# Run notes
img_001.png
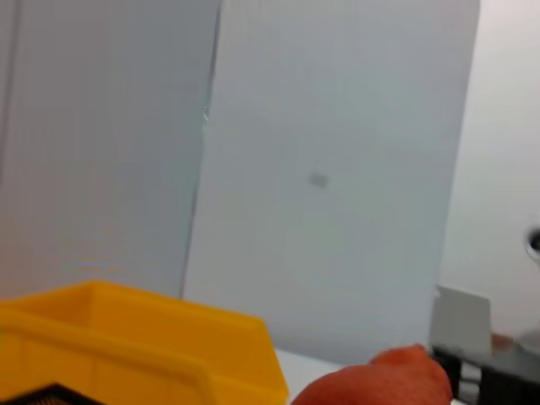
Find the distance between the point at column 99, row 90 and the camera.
around 0.581m
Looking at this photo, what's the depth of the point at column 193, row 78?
around 0.787m
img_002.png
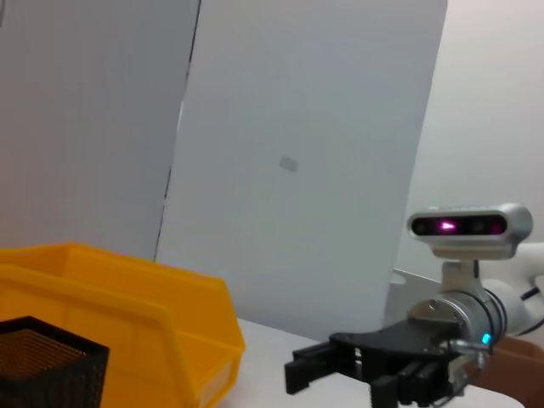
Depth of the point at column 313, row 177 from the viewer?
around 0.882m
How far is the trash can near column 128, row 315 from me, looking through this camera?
around 0.410m
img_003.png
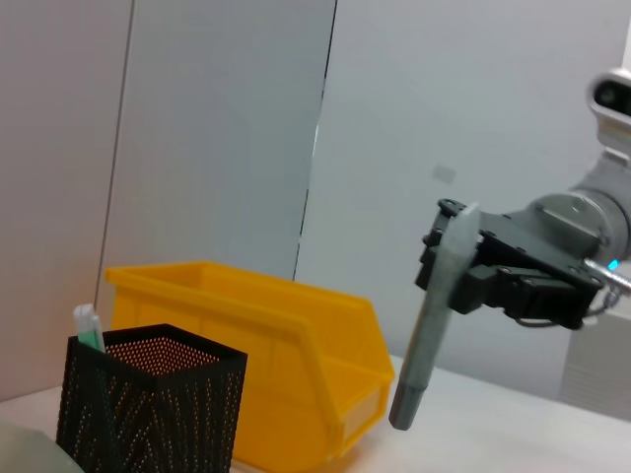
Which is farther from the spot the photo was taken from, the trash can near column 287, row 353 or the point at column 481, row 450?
the point at column 481, row 450
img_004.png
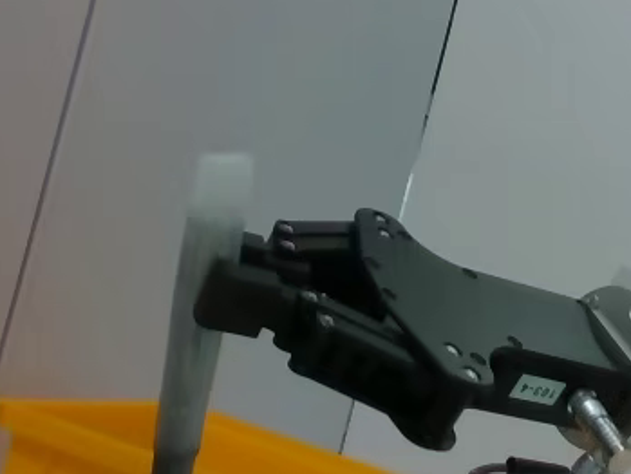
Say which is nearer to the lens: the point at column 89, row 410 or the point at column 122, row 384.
the point at column 89, row 410
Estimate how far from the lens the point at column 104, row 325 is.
around 0.635m
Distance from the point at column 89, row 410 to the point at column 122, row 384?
around 0.120m
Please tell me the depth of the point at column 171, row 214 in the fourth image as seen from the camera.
around 0.666m
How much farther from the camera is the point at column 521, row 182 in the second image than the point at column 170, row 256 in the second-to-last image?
1.329m
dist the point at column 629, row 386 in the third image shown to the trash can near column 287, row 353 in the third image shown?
around 1.455m
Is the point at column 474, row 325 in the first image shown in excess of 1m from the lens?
yes
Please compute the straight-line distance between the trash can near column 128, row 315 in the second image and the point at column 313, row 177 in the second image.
around 0.527m
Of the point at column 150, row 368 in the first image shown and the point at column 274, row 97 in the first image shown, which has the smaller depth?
the point at column 150, row 368 in the first image shown
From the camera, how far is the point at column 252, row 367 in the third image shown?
around 0.444m
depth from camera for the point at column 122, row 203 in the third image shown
around 0.577m
